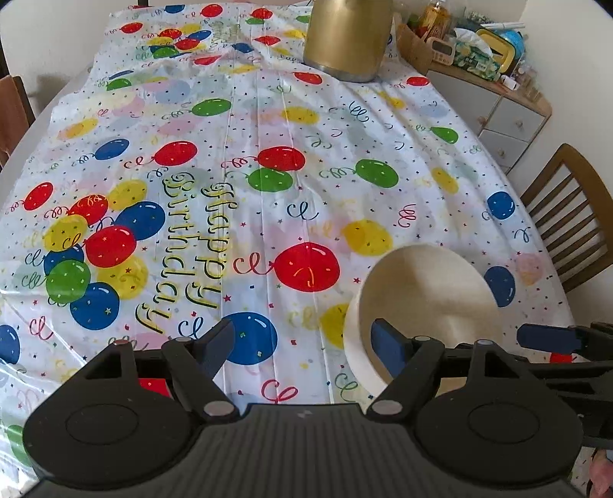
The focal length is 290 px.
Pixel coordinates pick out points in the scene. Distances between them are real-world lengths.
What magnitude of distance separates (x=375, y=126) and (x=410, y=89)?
0.183m

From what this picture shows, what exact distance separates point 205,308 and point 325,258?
102 millimetres

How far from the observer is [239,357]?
18.5 centimetres

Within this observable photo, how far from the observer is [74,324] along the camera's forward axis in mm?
170

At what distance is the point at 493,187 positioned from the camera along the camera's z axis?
1.040ft

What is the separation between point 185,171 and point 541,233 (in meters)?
1.070

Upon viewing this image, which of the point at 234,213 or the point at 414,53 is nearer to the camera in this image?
the point at 234,213

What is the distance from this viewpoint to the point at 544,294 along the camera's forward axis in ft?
0.793

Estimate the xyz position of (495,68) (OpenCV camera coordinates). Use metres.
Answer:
(0.536, -0.519, 0.533)

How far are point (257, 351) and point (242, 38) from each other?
1.827ft

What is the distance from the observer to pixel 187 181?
254mm

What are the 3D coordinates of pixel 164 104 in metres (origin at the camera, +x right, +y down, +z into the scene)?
(-0.189, -0.205, 0.318)

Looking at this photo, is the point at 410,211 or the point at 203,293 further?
the point at 410,211

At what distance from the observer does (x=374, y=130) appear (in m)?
0.340

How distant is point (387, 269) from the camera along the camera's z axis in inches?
7.18

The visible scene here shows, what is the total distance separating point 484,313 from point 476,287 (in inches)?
0.80

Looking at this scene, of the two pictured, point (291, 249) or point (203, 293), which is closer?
point (203, 293)

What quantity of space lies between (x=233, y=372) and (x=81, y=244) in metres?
0.181

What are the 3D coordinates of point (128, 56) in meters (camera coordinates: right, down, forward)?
(-0.345, -0.393, 0.385)

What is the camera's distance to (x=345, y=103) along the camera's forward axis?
0.361 m

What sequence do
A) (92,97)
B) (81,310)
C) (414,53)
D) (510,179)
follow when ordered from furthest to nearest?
(510,179) > (414,53) > (92,97) > (81,310)

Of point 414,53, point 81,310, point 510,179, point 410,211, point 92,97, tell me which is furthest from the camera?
point 510,179

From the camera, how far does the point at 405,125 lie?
36.1 cm
